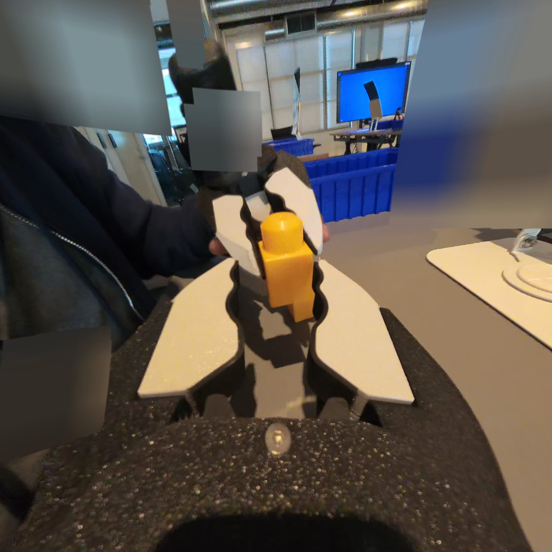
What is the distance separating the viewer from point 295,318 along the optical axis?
0.168 m

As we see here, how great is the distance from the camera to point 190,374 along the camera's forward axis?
66 mm

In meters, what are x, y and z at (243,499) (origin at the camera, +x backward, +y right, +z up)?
(-0.042, -0.006, -0.040)

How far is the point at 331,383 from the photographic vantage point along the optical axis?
69 mm

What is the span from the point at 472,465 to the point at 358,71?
20.051 ft

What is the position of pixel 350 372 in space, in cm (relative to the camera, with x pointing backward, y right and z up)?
(-6.9, 2.2, -2.9)

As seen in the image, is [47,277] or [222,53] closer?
[222,53]

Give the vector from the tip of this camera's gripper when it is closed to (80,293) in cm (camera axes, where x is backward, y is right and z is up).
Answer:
(-9.0, -19.8, -2.6)

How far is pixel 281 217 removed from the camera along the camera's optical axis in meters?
0.141

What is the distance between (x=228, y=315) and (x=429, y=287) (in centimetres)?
29.8

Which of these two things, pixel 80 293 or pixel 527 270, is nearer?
pixel 80 293

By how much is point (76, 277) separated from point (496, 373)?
0.395m

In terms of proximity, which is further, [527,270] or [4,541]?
[527,270]

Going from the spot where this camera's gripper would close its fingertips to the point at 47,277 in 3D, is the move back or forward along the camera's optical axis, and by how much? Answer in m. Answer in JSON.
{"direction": "forward", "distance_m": 0.066}

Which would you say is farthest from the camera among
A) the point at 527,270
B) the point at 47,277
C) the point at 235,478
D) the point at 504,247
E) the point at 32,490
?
the point at 504,247

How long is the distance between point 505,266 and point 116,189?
1.787 ft

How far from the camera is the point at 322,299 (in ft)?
0.323

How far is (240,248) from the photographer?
0.540 ft

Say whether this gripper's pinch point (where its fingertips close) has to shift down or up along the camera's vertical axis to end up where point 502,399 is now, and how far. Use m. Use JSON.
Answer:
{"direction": "down", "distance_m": 0.101}

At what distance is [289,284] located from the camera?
0.488 ft

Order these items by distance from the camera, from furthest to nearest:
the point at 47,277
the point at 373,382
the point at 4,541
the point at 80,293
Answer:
the point at 80,293
the point at 47,277
the point at 4,541
the point at 373,382

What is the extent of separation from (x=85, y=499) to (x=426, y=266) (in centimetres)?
38.9

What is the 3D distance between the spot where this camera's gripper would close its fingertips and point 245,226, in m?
0.049

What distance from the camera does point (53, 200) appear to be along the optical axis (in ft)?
0.790

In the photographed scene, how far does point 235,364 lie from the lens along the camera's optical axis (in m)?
0.071

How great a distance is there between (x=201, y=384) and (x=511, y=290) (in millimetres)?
350

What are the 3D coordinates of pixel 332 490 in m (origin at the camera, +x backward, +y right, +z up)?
(-0.043, 0.011, -0.040)
